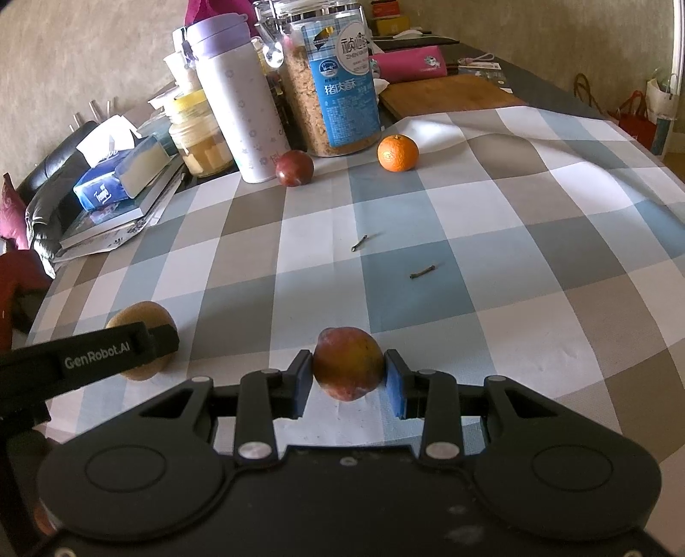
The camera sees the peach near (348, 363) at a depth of 124 millimetres.
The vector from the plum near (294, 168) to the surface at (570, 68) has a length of 1754 millimetres.
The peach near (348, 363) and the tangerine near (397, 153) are 213 millimetres apart.
